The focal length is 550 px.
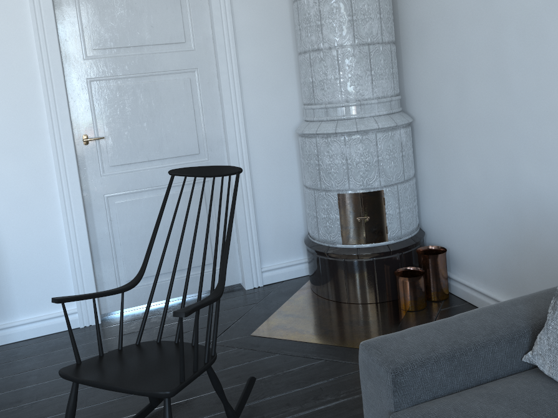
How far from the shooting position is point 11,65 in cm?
307

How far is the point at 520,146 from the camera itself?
8.35 ft

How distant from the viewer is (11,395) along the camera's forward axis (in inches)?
108

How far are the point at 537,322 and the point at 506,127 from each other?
112 centimetres

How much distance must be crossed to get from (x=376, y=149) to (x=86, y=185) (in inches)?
69.5

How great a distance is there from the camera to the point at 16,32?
3046mm

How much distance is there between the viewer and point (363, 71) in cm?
307

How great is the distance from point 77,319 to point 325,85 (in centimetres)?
205

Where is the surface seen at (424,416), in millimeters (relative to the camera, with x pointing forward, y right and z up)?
(1604, 408, -575)

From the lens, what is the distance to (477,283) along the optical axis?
3089mm

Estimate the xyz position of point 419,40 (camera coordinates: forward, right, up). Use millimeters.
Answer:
(3131, 829, 990)

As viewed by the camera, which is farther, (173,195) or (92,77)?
(173,195)

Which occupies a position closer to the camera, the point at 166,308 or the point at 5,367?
the point at 166,308

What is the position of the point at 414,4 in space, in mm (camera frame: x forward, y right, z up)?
(3111, 797, 1200)

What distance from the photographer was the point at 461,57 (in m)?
2.81

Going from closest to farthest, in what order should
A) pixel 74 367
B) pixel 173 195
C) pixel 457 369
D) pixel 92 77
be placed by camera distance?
pixel 457 369
pixel 74 367
pixel 92 77
pixel 173 195

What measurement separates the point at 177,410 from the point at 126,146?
64.6 inches

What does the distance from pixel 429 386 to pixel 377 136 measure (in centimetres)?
170

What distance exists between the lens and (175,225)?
360cm

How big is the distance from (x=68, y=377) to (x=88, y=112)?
1778mm

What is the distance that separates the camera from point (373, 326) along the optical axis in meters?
3.01

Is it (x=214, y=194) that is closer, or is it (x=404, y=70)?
(x=404, y=70)

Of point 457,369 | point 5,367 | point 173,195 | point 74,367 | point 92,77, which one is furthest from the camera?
point 173,195
